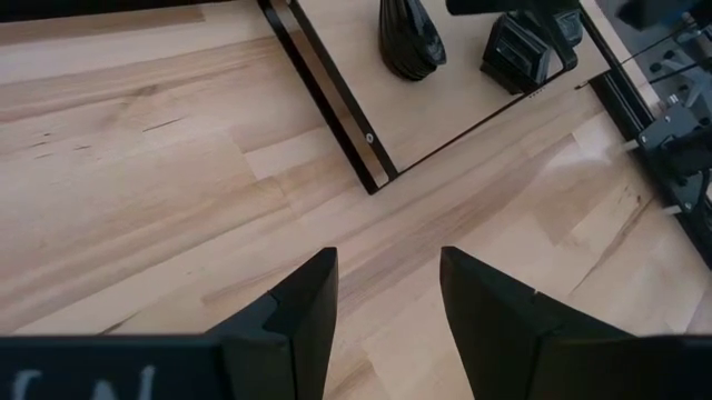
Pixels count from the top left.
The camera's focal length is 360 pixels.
more remote of pixel (19,139) and pixel (255,96): Pixel (255,96).
pixel (617,322) distance to camera: 38.7 centimetres.
depth to pixel (559,235): 39.1 centimetres.
nearer item, pixel (264,242) vs pixel (561,221): Pixel (264,242).
pixel (357,277) camera range: 27.4 centimetres.
Euclidean distance pixel (255,96) to pixel (561,221): 34.5 centimetres.
